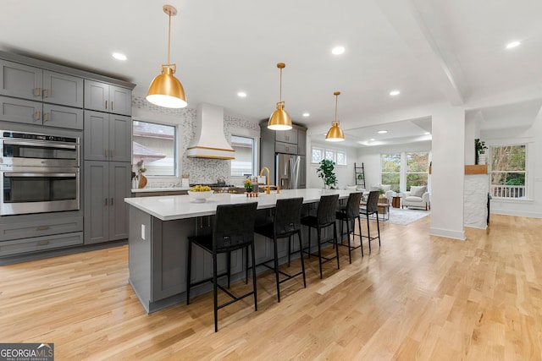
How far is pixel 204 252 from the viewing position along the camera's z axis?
7.46ft

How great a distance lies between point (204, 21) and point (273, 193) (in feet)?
7.61

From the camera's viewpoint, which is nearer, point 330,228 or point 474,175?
point 330,228

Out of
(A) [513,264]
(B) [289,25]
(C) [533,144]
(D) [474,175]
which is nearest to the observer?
(B) [289,25]

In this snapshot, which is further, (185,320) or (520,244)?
(520,244)

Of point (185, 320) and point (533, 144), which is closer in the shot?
point (185, 320)

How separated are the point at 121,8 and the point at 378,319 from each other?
3.60 m

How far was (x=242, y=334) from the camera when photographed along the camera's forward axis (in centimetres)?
176

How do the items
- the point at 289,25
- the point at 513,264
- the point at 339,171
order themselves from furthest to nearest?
the point at 339,171, the point at 513,264, the point at 289,25

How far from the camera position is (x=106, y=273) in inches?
109

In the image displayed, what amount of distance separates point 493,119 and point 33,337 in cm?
901

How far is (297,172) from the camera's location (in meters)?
6.64

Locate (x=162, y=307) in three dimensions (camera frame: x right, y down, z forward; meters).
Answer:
(-0.95, 1.11, 2.06)

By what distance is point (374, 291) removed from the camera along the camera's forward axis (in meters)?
2.43

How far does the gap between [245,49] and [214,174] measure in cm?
324

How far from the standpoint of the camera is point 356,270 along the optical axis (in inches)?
117

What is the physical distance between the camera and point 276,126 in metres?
3.11

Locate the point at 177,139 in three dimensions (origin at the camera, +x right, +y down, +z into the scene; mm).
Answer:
(-2020, -896, 5105)

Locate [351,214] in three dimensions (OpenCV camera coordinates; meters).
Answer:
(1.18, 0.49, 3.44)

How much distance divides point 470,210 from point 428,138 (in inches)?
157

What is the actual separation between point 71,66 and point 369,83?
4.51 m

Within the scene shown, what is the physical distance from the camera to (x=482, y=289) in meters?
2.46

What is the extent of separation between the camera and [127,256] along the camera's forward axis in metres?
3.34
